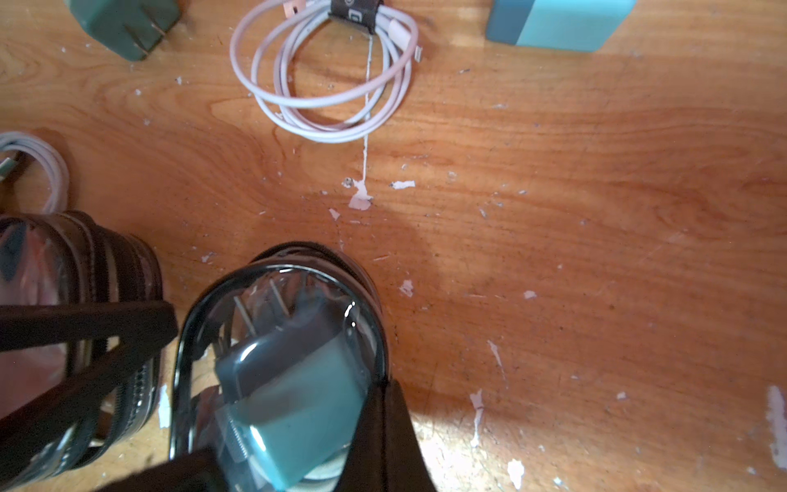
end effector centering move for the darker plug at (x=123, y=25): left 14 centimetres, up 12 centimetres
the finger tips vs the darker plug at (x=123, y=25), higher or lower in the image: lower
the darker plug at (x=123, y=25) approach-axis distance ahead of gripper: 11 centimetres
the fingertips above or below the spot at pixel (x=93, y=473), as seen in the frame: above
